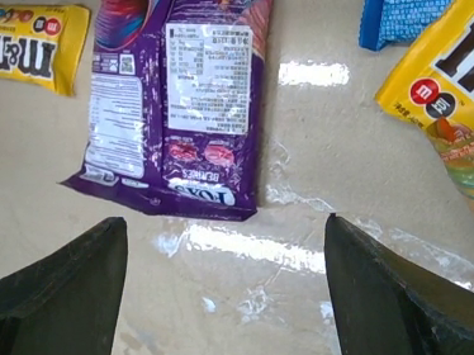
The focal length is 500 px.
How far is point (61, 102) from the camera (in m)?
0.369
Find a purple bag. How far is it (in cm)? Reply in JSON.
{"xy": [183, 19], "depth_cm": 27.5}
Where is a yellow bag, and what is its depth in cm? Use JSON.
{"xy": [13, 42], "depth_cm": 35.9}
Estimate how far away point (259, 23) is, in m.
0.270
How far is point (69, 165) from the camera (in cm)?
36.7
